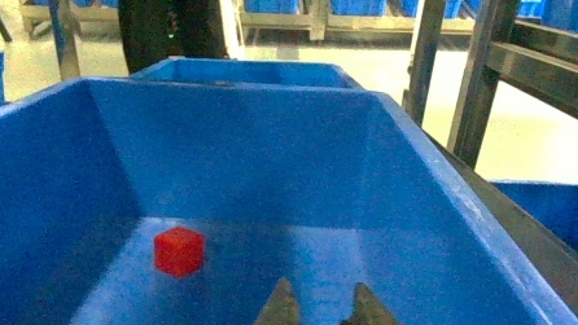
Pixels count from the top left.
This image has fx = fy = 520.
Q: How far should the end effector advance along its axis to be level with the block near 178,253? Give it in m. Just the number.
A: 0.323
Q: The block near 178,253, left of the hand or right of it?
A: left
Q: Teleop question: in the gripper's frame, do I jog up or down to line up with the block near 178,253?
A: down
